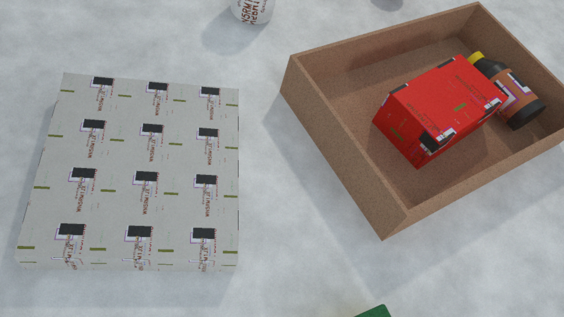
Depth reading at the box seen at (135, 179)?
1: 31 centimetres
2: 19 centimetres
3: 50 centimetres
-> 3: 50 centimetres
Quick one: the surface at (112, 185) nearer the lens than the surface at (459, 152)?
1: Yes
2: No
-> 1: Yes
In the actual world, the bottle seen at (513, 88) is how far from the box seen at (135, 179)?
1: 56 centimetres
2: 32 centimetres
-> 1: 56 centimetres
How far would I have to move to get from the surface at (374, 137) to the surface at (449, 50) in a straight line?
1: 39 centimetres
2: 27 centimetres
3: 86 centimetres
4: 58 centimetres
-> 2: 27 centimetres
what is the distance from camera to the surface at (449, 50) minus the distance to the bottle seen at (513, 88)
1: 2 centimetres
2: 4 centimetres
3: 6 centimetres
4: 10 centimetres
-> 4: 10 centimetres
Estimate the real-world distance between the surface at (401, 209) and the surface at (112, 185).
1: 32 centimetres
2: 17 centimetres
-> 1: 32 centimetres
